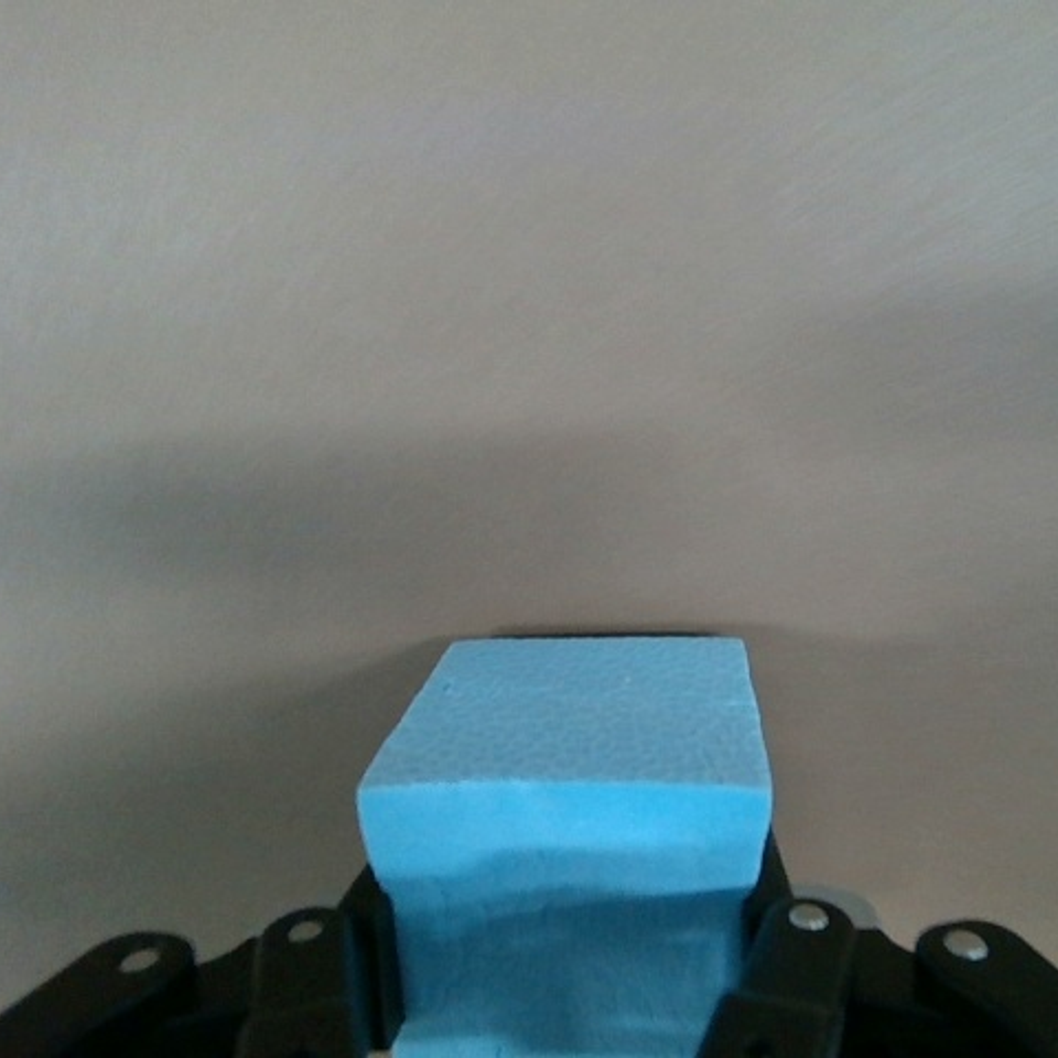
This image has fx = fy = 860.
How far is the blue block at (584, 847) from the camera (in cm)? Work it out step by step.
Real span ≈ 5.7 cm
Opposite edges: (366, 847), (761, 847)
Apparent span = 761 − 366 = 395 px
Distance = focal length × real span ÷ apparent span = 860 × 5.7 ÷ 395 = 12.4 cm
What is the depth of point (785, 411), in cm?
17.0
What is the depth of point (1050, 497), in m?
0.172
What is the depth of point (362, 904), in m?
0.123
